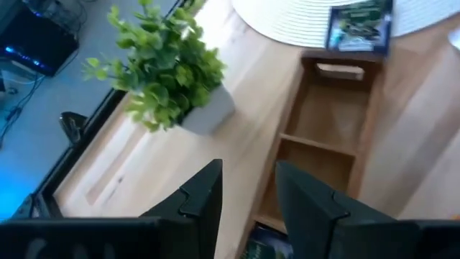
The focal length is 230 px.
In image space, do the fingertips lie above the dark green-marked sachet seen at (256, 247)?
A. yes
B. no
A
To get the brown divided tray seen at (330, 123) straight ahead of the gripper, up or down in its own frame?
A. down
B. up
A
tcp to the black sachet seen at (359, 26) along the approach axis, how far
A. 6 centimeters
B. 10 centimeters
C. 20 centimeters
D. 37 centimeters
C
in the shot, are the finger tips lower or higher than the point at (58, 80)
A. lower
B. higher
A
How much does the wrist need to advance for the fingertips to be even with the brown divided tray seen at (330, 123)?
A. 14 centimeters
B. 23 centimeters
A
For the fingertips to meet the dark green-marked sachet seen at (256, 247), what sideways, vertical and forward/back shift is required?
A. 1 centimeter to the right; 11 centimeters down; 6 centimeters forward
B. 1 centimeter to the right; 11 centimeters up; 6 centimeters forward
A
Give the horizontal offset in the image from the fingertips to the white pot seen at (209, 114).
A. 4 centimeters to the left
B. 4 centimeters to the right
A
